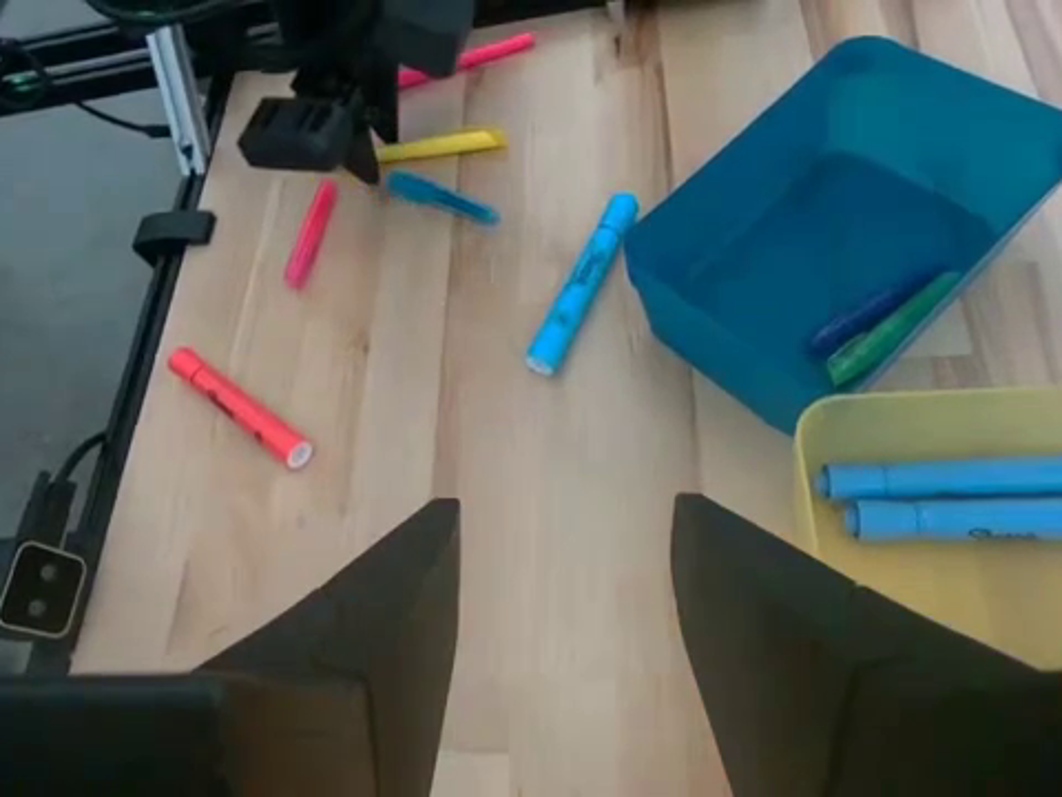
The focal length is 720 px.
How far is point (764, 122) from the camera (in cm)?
36.0
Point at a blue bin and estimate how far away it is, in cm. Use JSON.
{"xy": [863, 222], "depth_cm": 39.5}
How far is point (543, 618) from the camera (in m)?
0.341
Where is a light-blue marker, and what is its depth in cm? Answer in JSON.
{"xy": [582, 282], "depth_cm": 39.9}
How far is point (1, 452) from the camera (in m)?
1.559
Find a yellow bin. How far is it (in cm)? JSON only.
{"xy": [996, 603], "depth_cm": 30.0}
